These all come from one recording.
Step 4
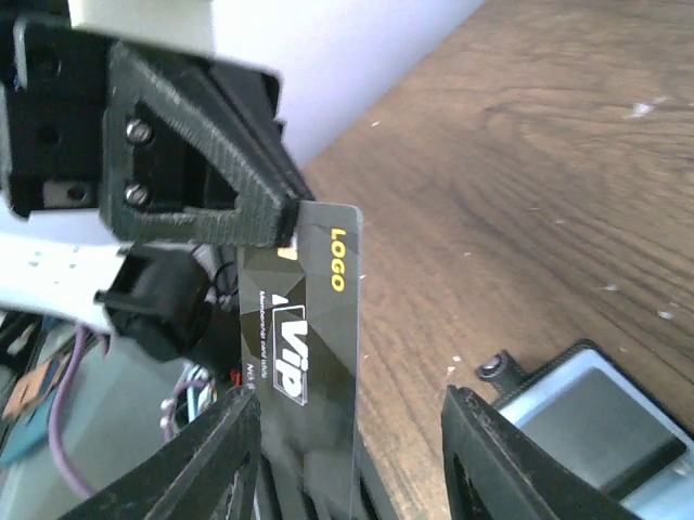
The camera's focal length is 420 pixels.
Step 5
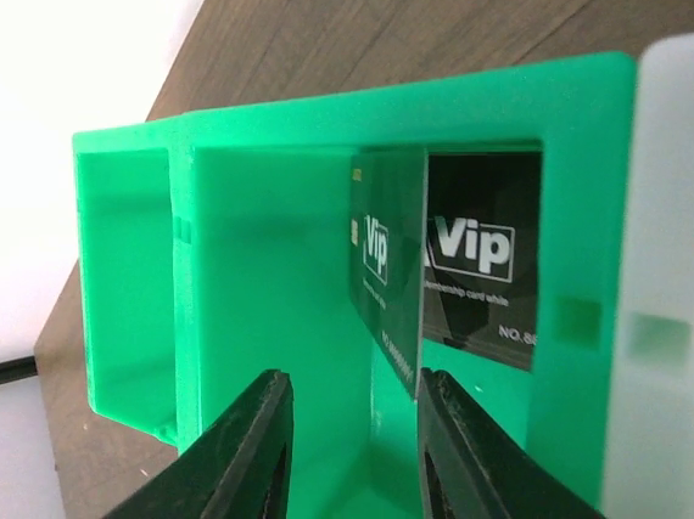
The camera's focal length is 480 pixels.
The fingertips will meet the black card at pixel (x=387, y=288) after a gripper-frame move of 1 cm right, 1 cm up and 3 cm forward.
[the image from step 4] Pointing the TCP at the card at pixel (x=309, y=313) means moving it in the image up.
